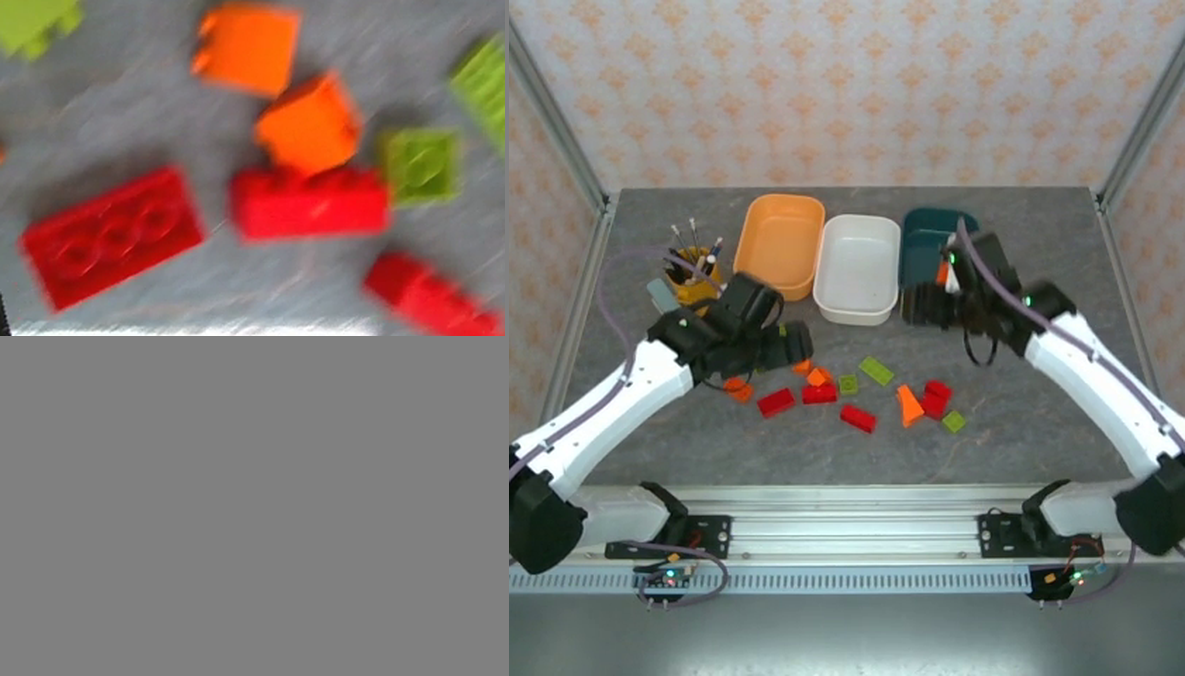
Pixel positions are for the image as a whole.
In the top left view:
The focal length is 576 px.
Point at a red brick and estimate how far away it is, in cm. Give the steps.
Pixel: (111, 236)
Edge pixels: (37, 272), (192, 201)
Apparent size = sqrt((192 - 37)^2 + (272 - 201)^2) = 170 px
Actual size ≈ 6.3 cm
Depth = focal length * actual size / apparent size = 576 * 6.3 / 170 = 21.3 cm
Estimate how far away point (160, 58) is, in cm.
24.2
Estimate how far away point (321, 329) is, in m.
0.270
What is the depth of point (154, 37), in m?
0.241
